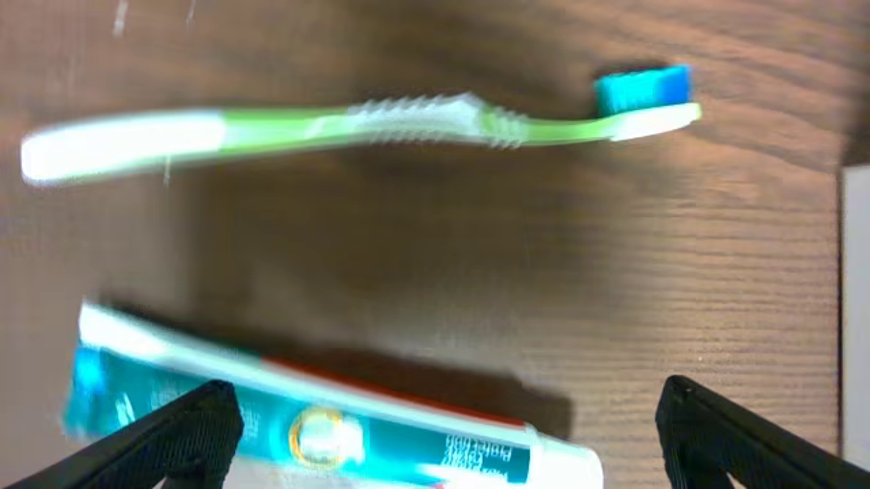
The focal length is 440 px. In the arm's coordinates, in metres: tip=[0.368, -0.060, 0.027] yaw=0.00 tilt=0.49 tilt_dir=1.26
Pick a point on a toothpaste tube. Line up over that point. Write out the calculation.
Toothpaste tube: pixel (324, 423)
Spot straight below the gripper: (415, 358)
Gap right in the picture: about -0.025 m
Gap up in the picture: about -0.012 m
Picture right, in the arm's axes = (cos(yaw), sin(yaw)) = (cos(0.00), sin(0.00)) = (1.000, 0.000)
Picture up, in the arm's axes = (-sin(yaw), cos(yaw)) = (0.000, 1.000)
Move = gap right * picture right + gap up * picture up = -0.025 * (1.000, 0.000) + (-0.012) * (0.000, 1.000) = (-0.025, -0.012) m
New position = tip + move = (0.368, -0.060) + (-0.025, -0.012) = (0.343, -0.072) m
Distance to move = sqrt((-0.025)^2 + (-0.012)^2) = 0.028 m
Lined up before the move (within 0.02 m)? 0.028 >= 0.02, so no
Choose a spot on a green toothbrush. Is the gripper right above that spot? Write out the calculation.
Green toothbrush: pixel (98, 148)
Spot straight below the gripper: (415, 358)
Gap right in the picture: about -0.087 m
Gap up in the picture: about 0.059 m
Picture right, in the arm's axes = (cos(yaw), sin(yaw)) = (cos(0.00), sin(0.00)) = (1.000, 0.000)
Picture up, in the arm's axes = (-sin(yaw), cos(yaw)) = (0.000, 1.000)
Move = gap right * picture right + gap up * picture up = -0.087 * (1.000, 0.000) + 0.059 * (0.000, 1.000) = (-0.087, 0.059) m
New position = tip + move = (0.368, -0.060) + (-0.087, 0.059) = (0.281, -0.001) m
Distance to move = sqrt((-0.087)^2 + 0.059^2) = 0.105 m
Lined up (within 0.02 m)? 0.105 >= 0.02, so no
